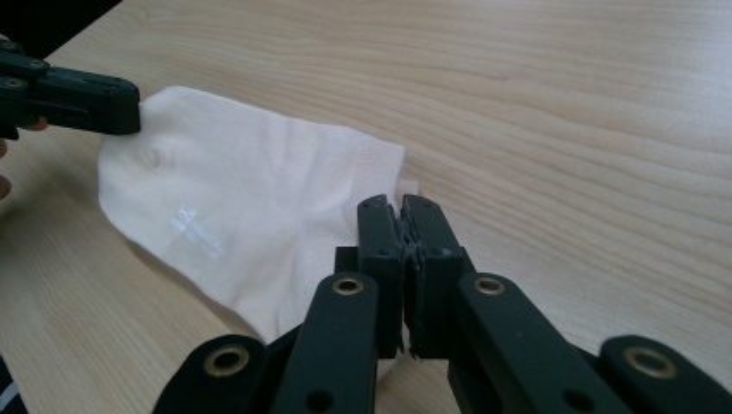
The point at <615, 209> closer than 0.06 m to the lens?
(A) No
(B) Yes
(A)

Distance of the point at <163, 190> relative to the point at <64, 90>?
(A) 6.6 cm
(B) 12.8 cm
(A)

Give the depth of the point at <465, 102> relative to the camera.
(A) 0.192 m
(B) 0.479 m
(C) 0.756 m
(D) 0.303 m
(A)

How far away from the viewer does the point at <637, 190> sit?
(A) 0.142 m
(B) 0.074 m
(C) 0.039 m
(A)

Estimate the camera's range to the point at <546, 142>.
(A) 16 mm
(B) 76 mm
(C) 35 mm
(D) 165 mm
(D)

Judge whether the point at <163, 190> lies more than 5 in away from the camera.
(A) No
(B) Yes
(B)

